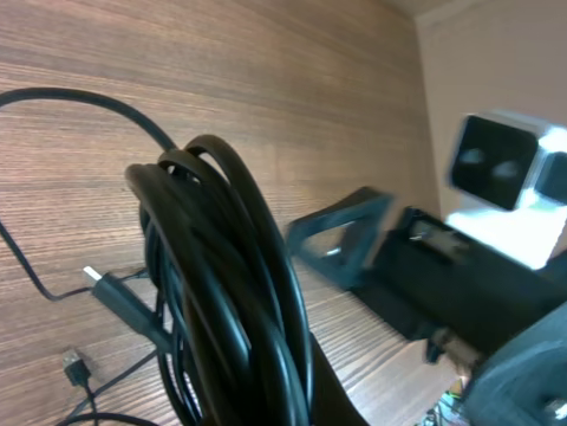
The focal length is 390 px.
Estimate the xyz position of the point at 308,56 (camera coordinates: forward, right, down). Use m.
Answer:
(0.558, 0.037, -0.229)

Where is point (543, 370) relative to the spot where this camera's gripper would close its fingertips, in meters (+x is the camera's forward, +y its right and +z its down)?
(0.041, 0.094, 0.024)

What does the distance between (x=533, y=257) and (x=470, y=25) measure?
0.746m

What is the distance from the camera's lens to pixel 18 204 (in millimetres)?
300

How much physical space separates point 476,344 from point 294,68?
452 millimetres

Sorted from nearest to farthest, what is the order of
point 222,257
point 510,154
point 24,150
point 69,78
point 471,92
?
point 222,257 → point 510,154 → point 24,150 → point 69,78 → point 471,92

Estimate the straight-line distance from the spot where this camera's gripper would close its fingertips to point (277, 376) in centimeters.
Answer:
4.1

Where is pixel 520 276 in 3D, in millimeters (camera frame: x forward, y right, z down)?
(175, 110, 29)

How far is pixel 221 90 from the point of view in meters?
0.444

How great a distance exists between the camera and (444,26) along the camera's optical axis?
79.7 centimetres

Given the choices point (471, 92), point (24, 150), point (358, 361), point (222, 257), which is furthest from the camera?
point (471, 92)

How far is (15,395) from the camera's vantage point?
0.288 metres

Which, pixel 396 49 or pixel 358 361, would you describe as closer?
pixel 358 361

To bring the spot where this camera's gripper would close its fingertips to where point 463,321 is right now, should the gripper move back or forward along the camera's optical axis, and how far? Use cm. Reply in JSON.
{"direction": "forward", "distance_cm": 8.9}

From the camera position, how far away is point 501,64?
729mm

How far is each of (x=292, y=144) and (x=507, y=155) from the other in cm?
35.7

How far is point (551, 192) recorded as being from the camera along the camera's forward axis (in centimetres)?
17.5

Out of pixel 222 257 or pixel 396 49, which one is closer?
pixel 222 257

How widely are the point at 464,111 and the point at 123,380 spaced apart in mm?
767

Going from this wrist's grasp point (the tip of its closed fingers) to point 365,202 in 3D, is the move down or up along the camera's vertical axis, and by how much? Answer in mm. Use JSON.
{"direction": "up", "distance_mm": 39}

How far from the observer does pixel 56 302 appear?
12.26 inches

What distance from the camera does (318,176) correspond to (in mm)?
551

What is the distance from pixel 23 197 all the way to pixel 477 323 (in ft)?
1.076

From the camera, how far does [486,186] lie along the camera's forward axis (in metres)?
0.191

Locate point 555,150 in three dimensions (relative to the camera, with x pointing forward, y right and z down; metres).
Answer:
(0.169, 0.123, -0.028)

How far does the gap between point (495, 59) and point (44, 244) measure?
2.653 feet

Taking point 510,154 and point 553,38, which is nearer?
point 510,154
